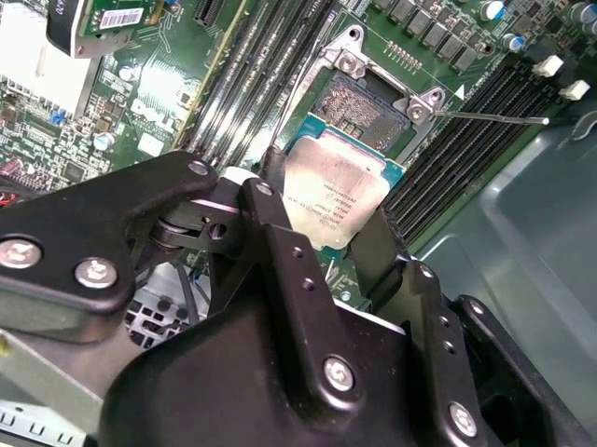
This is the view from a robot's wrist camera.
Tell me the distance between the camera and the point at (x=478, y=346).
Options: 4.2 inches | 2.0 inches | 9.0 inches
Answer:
4.2 inches
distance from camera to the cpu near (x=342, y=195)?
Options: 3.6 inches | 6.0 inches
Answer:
6.0 inches
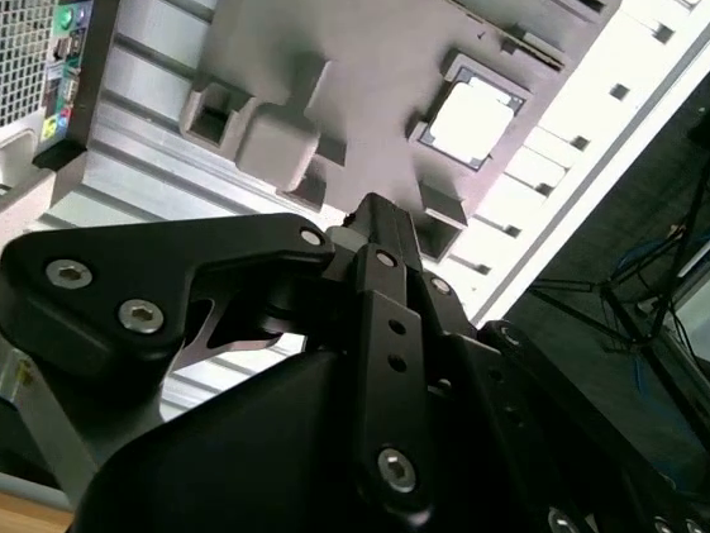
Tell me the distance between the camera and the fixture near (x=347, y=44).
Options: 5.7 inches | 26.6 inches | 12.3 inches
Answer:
12.3 inches
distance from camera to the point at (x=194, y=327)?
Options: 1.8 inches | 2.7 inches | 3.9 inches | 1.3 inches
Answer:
3.9 inches
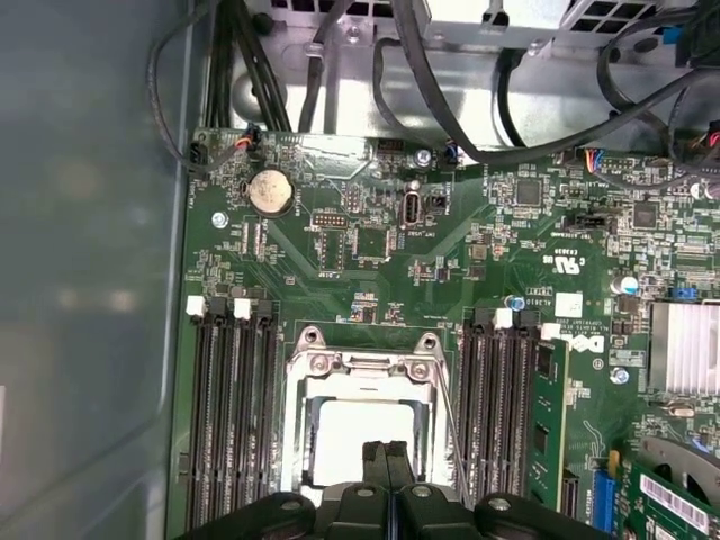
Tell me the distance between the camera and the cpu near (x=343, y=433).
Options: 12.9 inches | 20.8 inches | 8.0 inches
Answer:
8.0 inches
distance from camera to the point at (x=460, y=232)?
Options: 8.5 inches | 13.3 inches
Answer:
8.5 inches
